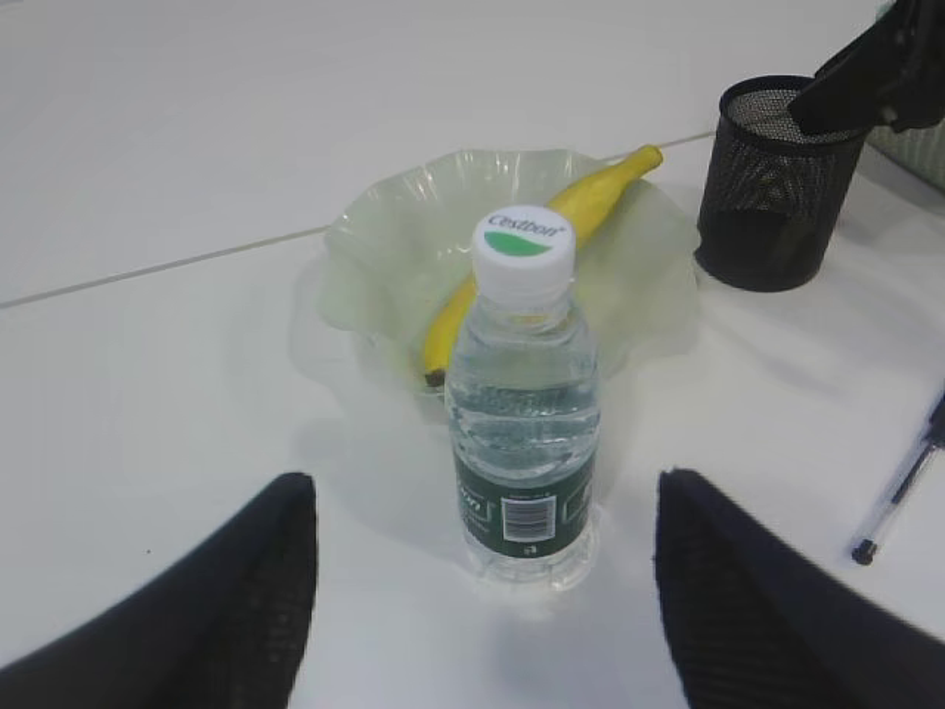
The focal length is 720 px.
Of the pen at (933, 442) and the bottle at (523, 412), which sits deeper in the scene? The pen
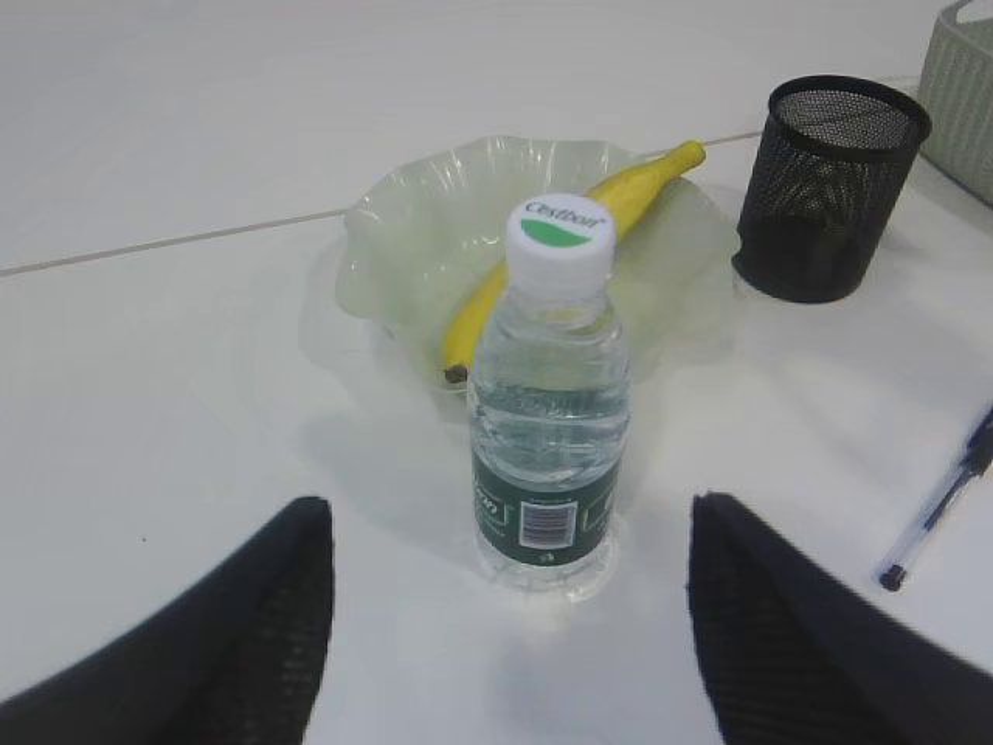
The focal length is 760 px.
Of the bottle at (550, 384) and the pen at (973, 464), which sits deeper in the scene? The pen
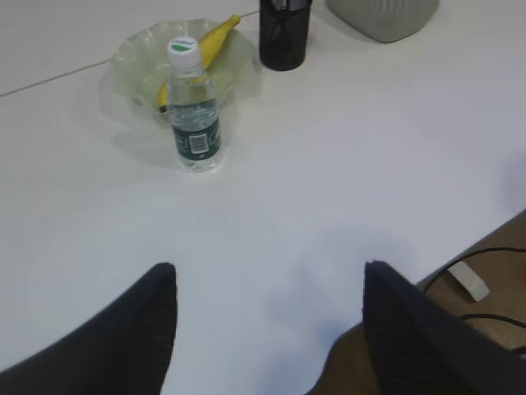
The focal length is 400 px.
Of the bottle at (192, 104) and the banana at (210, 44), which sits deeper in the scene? The banana
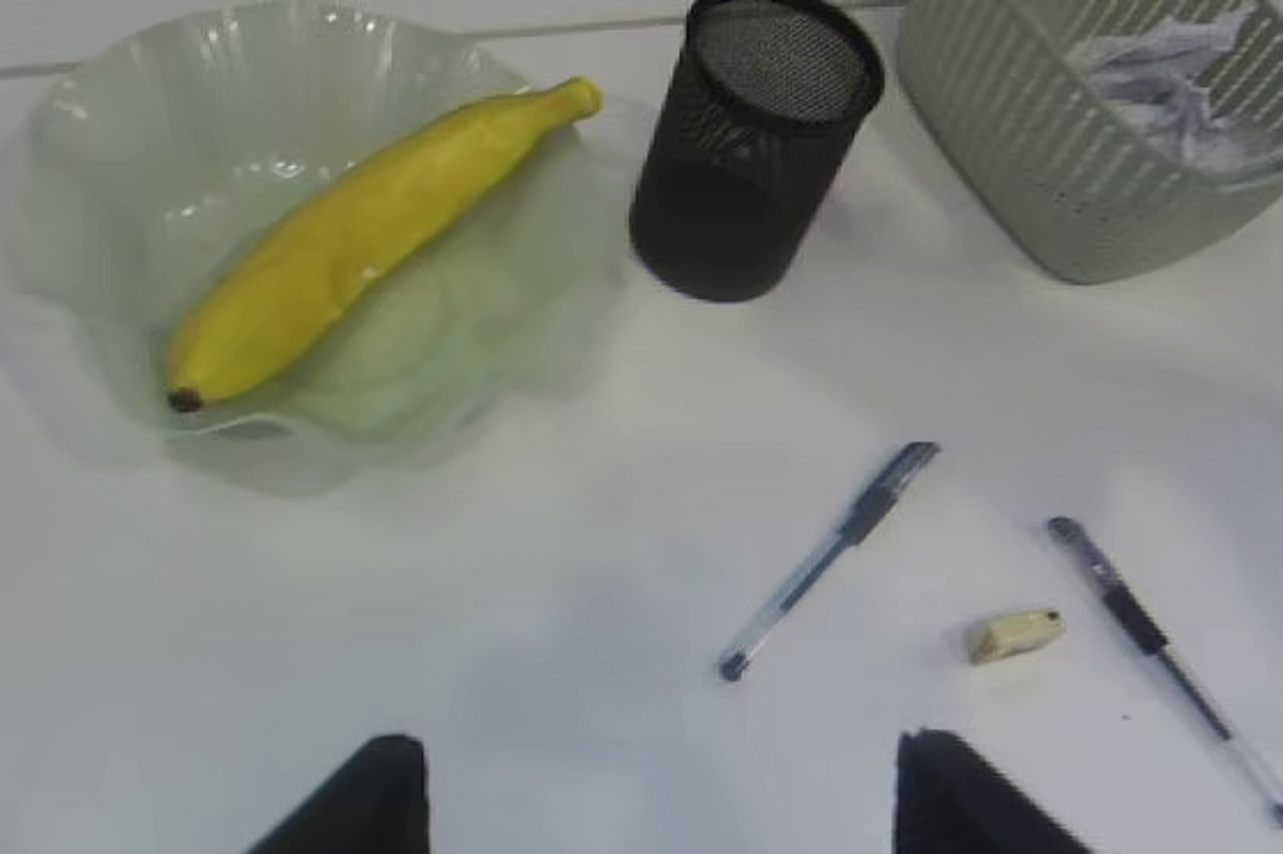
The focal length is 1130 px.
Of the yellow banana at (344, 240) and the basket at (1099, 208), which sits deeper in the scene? The basket
